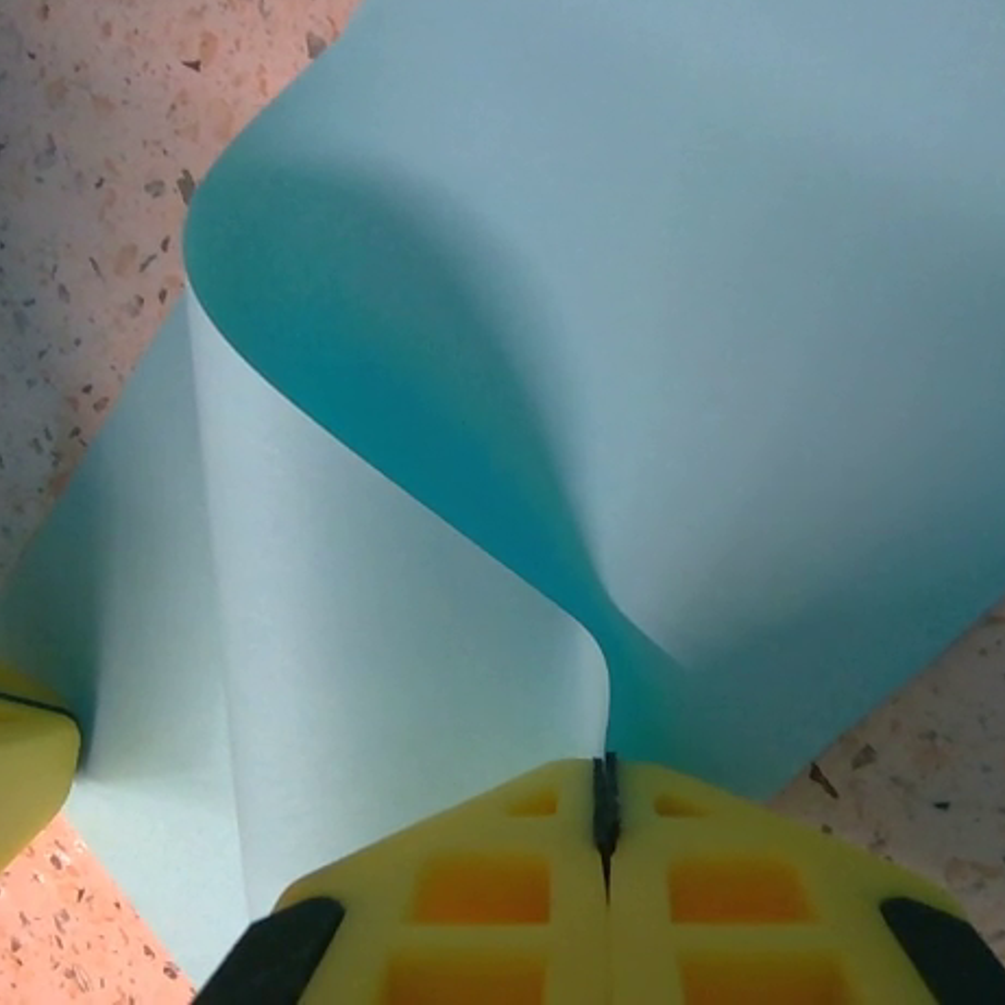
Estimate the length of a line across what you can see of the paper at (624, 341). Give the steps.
Actual size ≈ 9.9 cm
Edges: (352, 26), (910, 673)
Apparent size = √((910 − 352)² + (673 − 26)²) = 854 px
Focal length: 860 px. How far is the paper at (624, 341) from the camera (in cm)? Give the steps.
Depth = focal length × actual size / apparent size = 860 × 9.9 / 854 = 10.0 cm
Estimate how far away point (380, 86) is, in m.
0.102
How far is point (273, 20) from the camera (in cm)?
10.7
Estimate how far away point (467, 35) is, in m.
0.098
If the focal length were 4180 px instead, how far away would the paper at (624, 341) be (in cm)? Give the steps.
Depth = focal length × actual size / apparent size = 4180 × 9.9 / 854 = 48.5 cm
